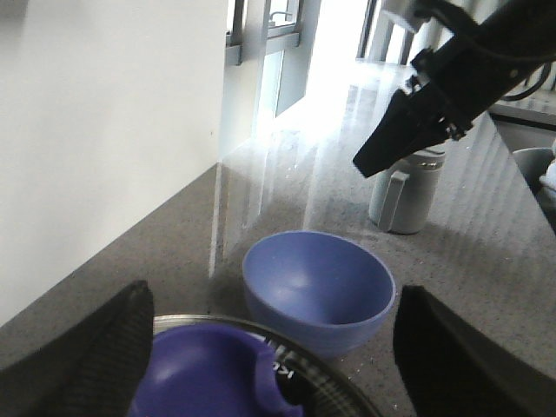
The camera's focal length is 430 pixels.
How far does the bowl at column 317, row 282 sit to either side of the jaws in centimetres? No need to be exact. Use signs: + is left.

-5

The bowl: still ahead of the fingertips after they advance 40 centimetres in the direction they face?

no

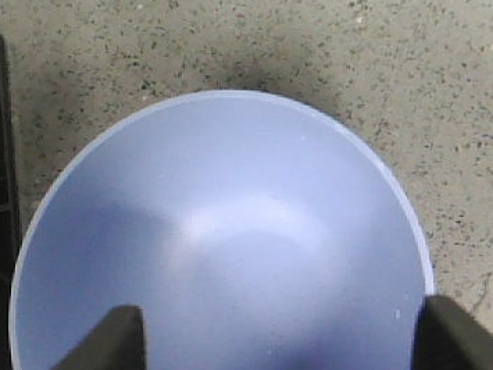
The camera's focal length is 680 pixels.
How far does the light blue bowl at column 217, row 291 sit to either side of the jaws in centimetres? No need to be exact. Use signs: + is left.

3

The light blue bowl at column 217, row 291: still ahead of the fingertips after they advance 10 centimetres in the direction they face?

yes

